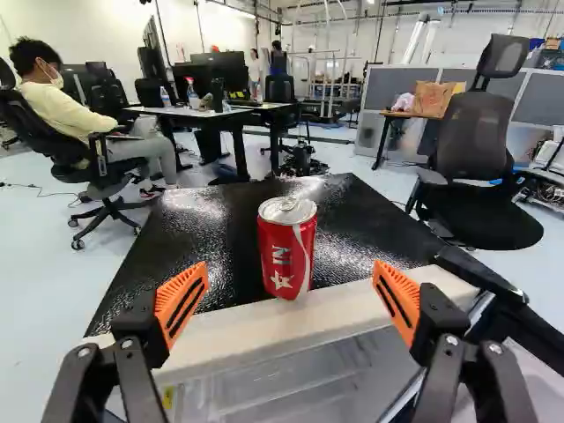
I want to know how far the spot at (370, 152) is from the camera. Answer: approximately 3.362 m
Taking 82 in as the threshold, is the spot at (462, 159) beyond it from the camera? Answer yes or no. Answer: no
